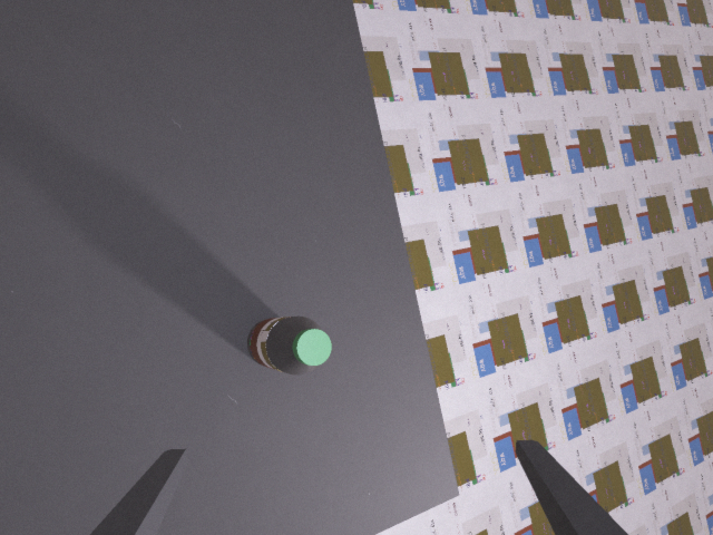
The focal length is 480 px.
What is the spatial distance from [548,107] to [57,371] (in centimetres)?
192.7

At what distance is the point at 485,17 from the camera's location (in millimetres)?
1817

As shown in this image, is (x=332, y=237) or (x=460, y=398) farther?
(x=460, y=398)

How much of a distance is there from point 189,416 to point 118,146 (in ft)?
0.933

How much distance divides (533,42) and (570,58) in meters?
0.203

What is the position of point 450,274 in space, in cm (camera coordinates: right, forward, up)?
(31.7, 162.0, -2.4)

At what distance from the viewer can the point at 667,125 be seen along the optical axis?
219.7 centimetres

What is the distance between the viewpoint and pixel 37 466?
43.3cm

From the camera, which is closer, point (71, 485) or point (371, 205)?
point (71, 485)

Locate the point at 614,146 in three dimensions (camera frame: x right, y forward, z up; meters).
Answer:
(1.089, 2.031, 0.511)

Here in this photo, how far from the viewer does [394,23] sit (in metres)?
1.644

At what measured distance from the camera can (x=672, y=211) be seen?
2.140 meters

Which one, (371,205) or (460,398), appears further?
(460,398)

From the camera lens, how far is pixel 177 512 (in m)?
0.475

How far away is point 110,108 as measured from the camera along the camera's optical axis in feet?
1.614

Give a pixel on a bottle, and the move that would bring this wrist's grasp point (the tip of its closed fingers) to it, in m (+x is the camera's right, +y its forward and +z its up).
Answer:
(289, 344), offset (-0.057, 0.294, -0.021)

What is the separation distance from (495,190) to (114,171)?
4.826 ft

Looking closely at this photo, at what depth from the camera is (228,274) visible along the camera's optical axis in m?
0.521
